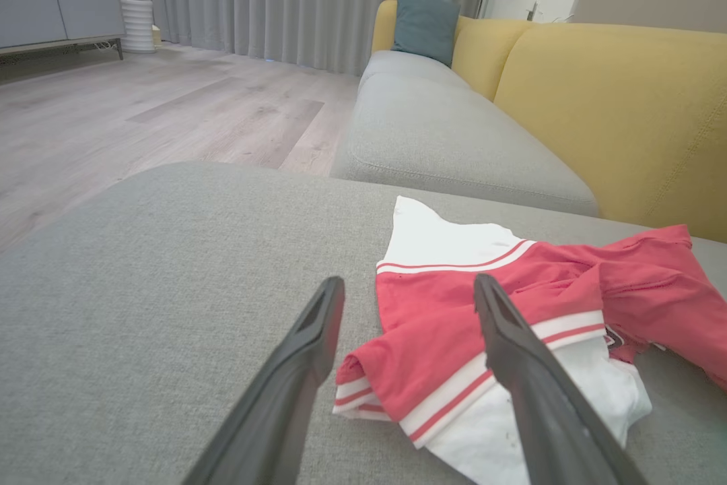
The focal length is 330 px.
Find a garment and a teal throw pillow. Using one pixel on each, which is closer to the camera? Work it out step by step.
Garment: pixel (630, 287), depth ≈ 22.4 cm
Teal throw pillow: pixel (426, 17), depth ≈ 229.9 cm
Depths: 22.4 < 229.9
Answer: garment
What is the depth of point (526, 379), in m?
0.071
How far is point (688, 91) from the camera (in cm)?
56.4
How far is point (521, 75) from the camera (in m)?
1.252
